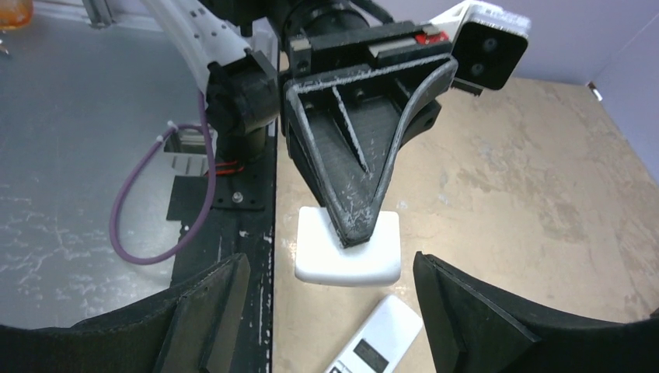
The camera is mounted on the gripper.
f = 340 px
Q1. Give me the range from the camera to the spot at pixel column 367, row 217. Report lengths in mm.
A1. I'd say 153 millimetres.

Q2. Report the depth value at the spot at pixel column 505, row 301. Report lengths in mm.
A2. Depth: 83 millimetres.

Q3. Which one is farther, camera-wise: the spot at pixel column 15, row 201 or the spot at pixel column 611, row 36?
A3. That would be the spot at pixel column 611, row 36.

